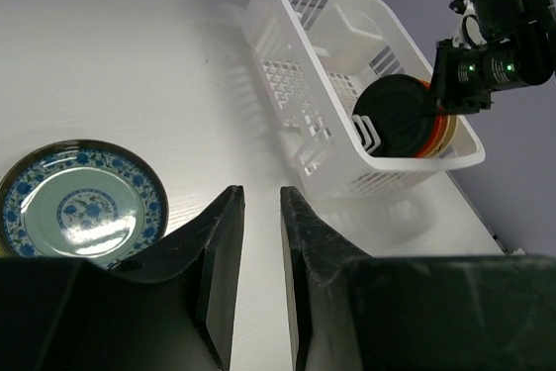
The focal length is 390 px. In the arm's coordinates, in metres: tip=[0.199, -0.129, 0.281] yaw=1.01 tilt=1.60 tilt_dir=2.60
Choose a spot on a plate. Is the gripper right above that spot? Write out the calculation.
Plate: pixel (80, 198)
Going straight down, the gripper lands at: (114, 350)
Offset right in the picture ≈ -0.068 m
Offset up in the picture ≈ 0.125 m
Picture right, in the arm's axes = (cos(yaw), sin(yaw)) = (cos(1.01), sin(1.01)) = (0.532, 0.847)
Picture up, in the arm's axes = (-sin(yaw), cos(yaw)) = (-0.847, 0.532)
Move = offset right × picture right + offset up × picture up = -0.068 × (0.532, 0.847) + 0.125 × (-0.847, 0.532) = (-0.142, 0.009) m
New position = tip + move = (0.199, -0.129) + (-0.142, 0.009) = (0.057, -0.120) m
Length of the move = √((-0.142)² + 0.009²) = 0.142 m
Lined up (within 0.02 m)? 0.142 ≥ 0.02, so no
